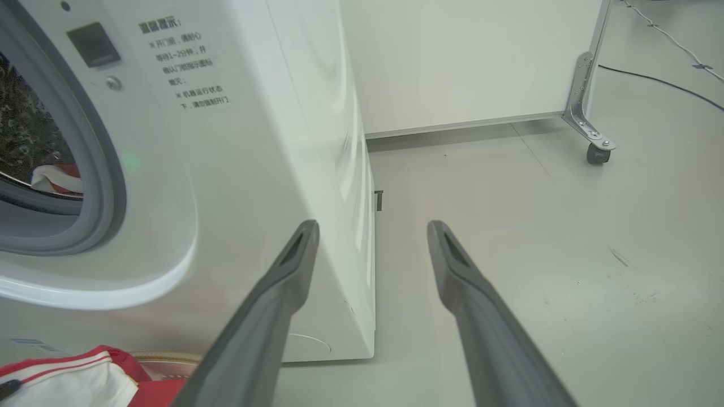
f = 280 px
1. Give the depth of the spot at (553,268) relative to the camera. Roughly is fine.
52 cm.
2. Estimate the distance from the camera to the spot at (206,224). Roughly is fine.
23 cm.
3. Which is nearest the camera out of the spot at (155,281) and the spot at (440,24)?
The spot at (155,281).
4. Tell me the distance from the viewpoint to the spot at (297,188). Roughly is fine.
21 cm.
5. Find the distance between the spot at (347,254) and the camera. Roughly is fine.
33 cm.
